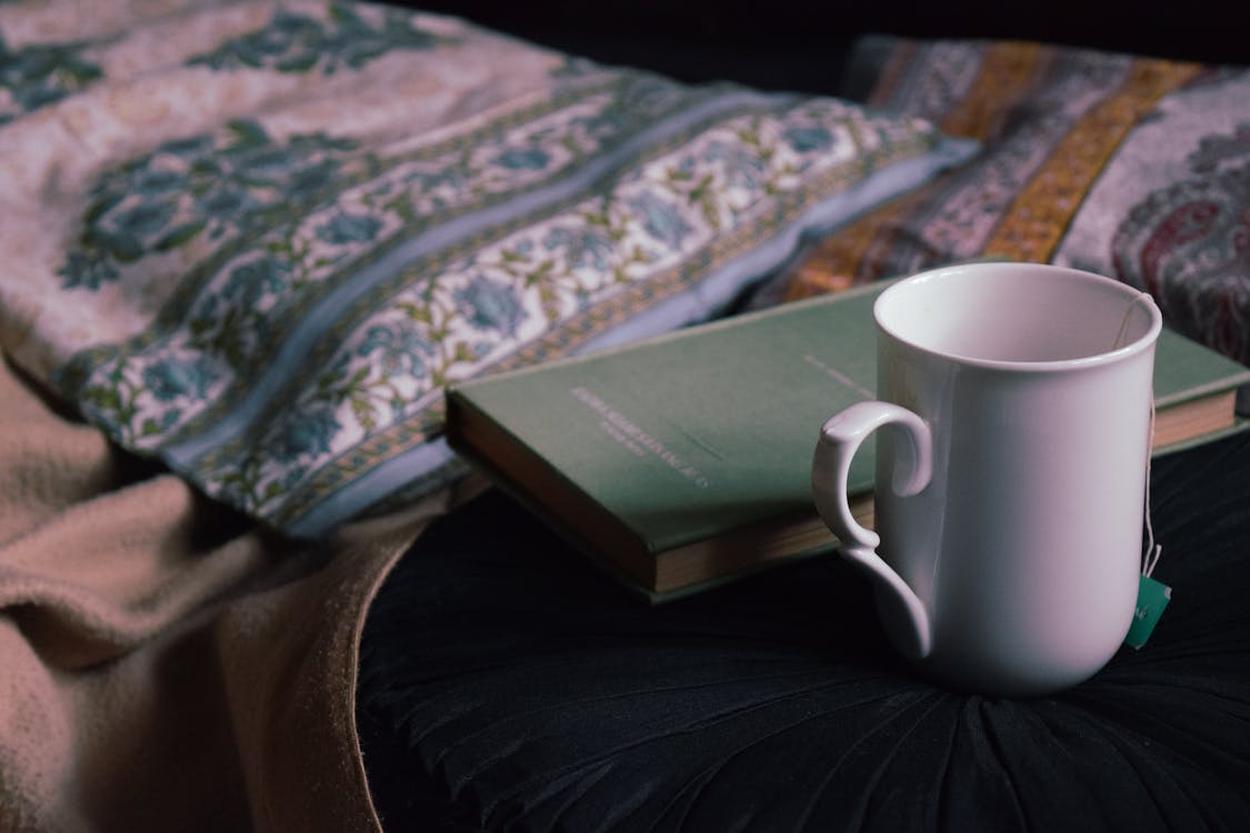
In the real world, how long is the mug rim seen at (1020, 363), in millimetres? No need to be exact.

Around 78 mm

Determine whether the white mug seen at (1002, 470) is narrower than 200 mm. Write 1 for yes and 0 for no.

1

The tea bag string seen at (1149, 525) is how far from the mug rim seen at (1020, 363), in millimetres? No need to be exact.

Around 103 mm

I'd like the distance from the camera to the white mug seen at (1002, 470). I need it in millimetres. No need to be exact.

Around 554 mm

